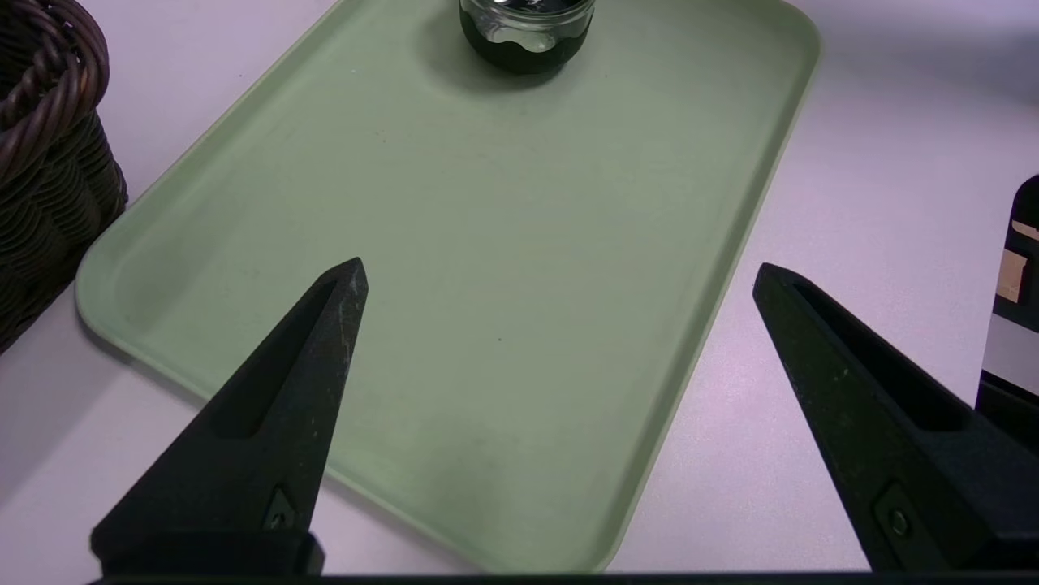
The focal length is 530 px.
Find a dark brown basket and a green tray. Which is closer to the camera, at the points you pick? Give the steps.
Dark brown basket: pixel (49, 162), depth ≈ 17.6 cm
Green tray: pixel (488, 326), depth ≈ 25.2 cm
Comparison: 17.6 < 25.2
Answer: dark brown basket
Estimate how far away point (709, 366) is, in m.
0.258
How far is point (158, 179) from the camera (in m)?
0.252
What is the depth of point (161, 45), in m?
0.297
